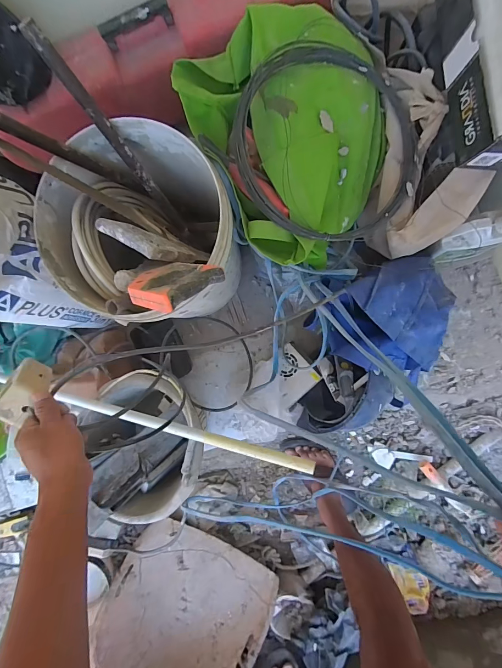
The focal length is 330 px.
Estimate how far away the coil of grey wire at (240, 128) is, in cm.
56.1
